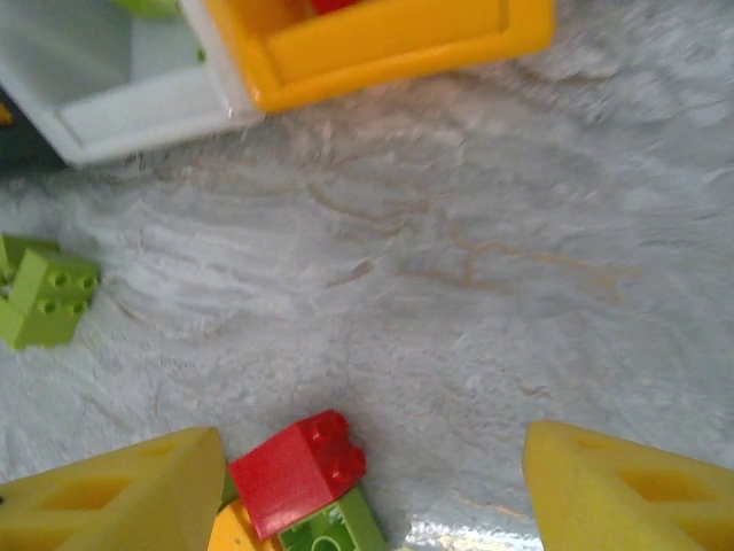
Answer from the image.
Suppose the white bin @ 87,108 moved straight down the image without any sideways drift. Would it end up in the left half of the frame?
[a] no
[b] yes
b
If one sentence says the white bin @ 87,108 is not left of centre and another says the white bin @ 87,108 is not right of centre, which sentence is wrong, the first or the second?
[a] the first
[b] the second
a
